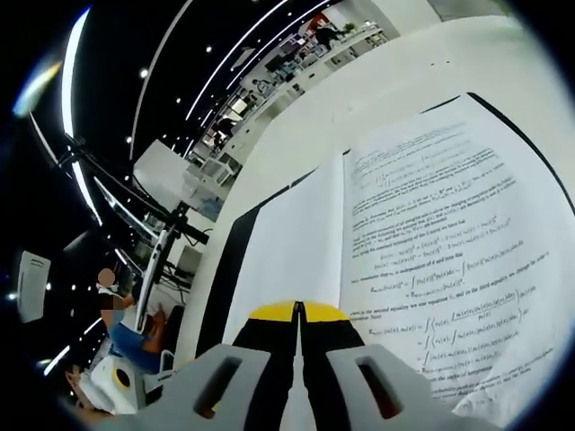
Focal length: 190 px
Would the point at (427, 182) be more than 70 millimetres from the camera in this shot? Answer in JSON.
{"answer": true}
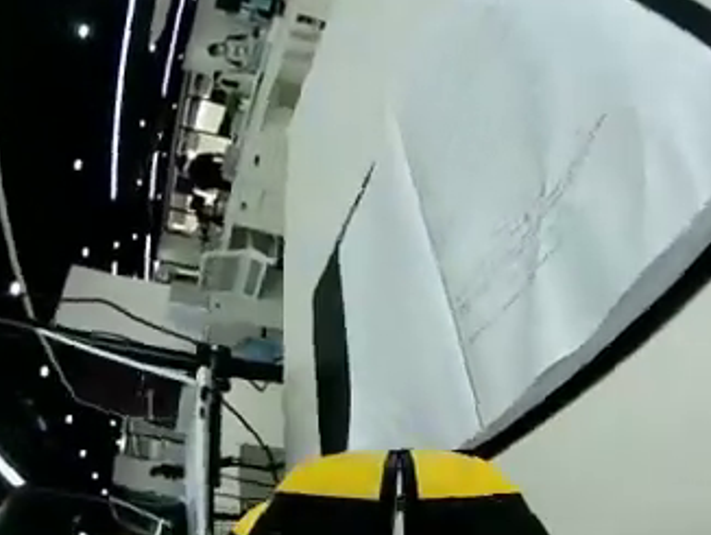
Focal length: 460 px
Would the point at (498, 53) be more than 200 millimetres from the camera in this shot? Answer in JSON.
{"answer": true}
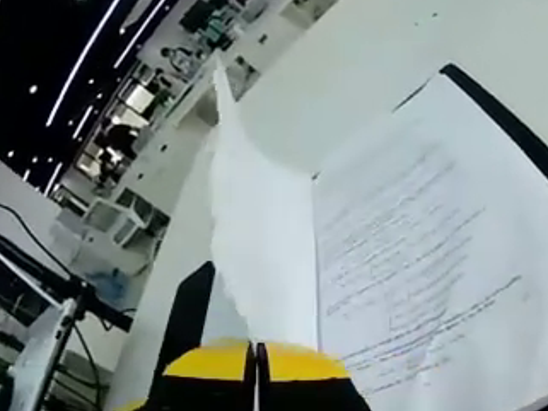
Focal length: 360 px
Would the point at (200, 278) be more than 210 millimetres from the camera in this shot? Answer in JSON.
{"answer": true}
